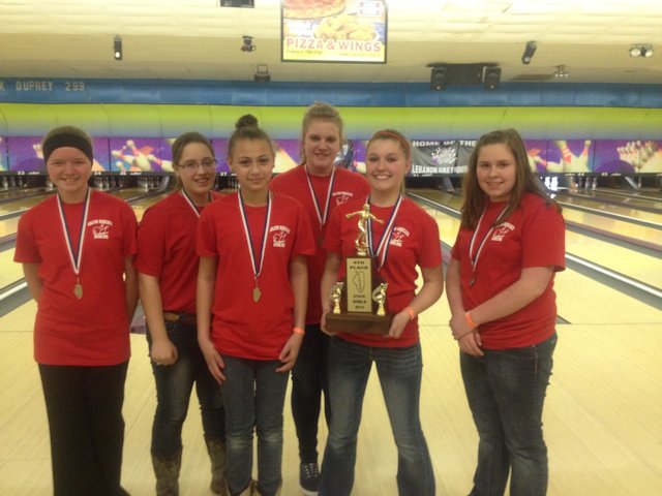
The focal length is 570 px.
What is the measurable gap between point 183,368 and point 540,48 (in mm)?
7300

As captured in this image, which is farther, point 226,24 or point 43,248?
point 226,24

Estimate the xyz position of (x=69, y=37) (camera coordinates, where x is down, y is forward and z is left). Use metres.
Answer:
(-2.54, 6.86, 3.15)

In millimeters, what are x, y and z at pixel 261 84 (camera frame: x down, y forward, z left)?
(-3151, 10914, 1342)

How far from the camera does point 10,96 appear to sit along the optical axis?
34.4 feet

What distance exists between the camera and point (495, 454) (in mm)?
1742

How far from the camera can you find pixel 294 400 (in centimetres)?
203

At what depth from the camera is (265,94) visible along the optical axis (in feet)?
36.0

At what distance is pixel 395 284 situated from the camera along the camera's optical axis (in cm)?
163

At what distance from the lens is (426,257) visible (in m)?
1.65

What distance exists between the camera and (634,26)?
6.12m

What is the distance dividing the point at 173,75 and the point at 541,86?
7039 millimetres

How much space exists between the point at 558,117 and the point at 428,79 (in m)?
3.07

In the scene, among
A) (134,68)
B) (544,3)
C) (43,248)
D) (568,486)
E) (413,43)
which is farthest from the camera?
(134,68)

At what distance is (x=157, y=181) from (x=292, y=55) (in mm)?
7735

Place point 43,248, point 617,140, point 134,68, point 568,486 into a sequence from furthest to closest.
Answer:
point 617,140
point 134,68
point 568,486
point 43,248

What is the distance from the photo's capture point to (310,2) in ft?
15.8

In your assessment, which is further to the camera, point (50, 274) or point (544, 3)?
point (544, 3)

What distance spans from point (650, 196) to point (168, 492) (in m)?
10.9

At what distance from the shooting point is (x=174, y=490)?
73.9 inches

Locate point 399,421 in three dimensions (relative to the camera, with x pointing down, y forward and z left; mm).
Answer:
(498, 1631, -198)

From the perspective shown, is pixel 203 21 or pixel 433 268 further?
pixel 203 21

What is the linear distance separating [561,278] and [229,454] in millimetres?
3848
